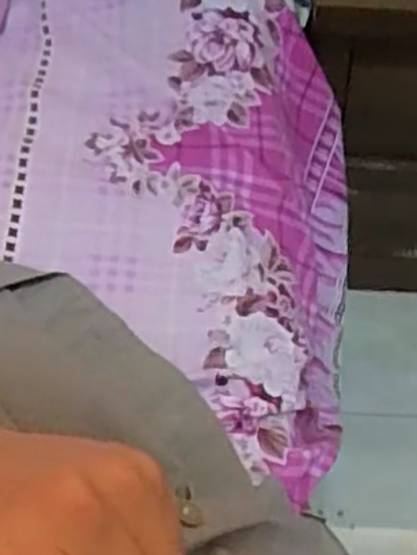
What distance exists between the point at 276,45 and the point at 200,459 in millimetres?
357

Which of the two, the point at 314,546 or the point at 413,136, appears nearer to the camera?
the point at 314,546

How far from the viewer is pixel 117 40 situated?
2.120 ft

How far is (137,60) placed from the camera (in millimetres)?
633

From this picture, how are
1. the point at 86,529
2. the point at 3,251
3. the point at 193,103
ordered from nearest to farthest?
the point at 86,529 < the point at 3,251 < the point at 193,103

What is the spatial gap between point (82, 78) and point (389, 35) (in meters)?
0.28

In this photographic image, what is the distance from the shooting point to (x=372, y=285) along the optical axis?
1.06 m

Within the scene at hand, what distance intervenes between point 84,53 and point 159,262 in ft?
0.68

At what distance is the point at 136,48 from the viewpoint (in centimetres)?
64.1

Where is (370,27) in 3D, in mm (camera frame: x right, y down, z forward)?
(147, -228, 706)

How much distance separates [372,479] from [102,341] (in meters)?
0.55

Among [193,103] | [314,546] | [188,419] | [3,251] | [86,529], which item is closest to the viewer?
[86,529]

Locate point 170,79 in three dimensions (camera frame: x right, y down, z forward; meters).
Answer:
(-0.030, -0.156, 0.623)

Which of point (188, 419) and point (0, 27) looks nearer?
point (188, 419)

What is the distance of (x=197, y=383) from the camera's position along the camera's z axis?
1.647 feet

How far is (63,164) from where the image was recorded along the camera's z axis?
58.0 centimetres

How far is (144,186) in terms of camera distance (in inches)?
22.67

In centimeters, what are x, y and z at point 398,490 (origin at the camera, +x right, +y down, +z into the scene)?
(23.0, 25.8, 94.6)

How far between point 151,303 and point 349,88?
0.37 meters

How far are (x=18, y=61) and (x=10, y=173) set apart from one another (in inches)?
4.70

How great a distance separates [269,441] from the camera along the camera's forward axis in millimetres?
494

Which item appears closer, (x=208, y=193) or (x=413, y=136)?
(x=208, y=193)

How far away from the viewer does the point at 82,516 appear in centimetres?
21.1
